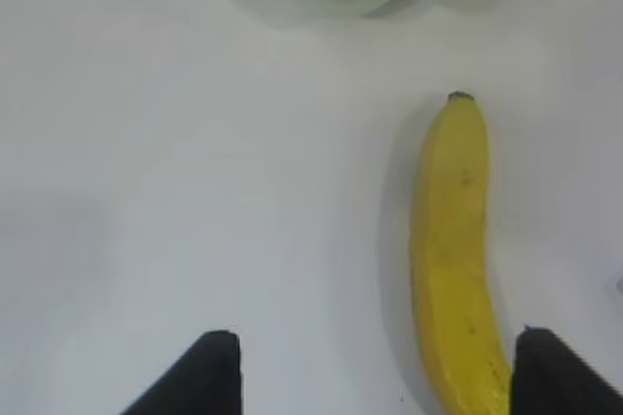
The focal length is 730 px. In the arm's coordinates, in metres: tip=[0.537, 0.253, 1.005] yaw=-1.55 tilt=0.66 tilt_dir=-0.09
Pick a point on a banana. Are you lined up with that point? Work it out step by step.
Banana: pixel (460, 345)
Spot straight below the gripper: (327, 399)
Gap right in the image: about 0.055 m
Gap up in the image: about 0.022 m
Image right, in the arm's axes = (cos(yaw), sin(yaw)) = (cos(-1.55), sin(-1.55)) = (0.021, -1.000)
Image up, in the arm's axes = (-sin(yaw), cos(yaw)) = (1.000, 0.021)
Move = gap right * image right + gap up * image up = 0.055 * (0.021, -1.000) + 0.022 * (1.000, 0.021) = (0.023, -0.055) m
Goal = tip + move = (0.537, 0.253) + (0.023, -0.055) = (0.560, 0.198) m
Distance to move = sqrt(0.023^2 + (-0.055)^2) = 0.060 m
Lined up (within 0.02 m)? 0.060 >= 0.02, so no
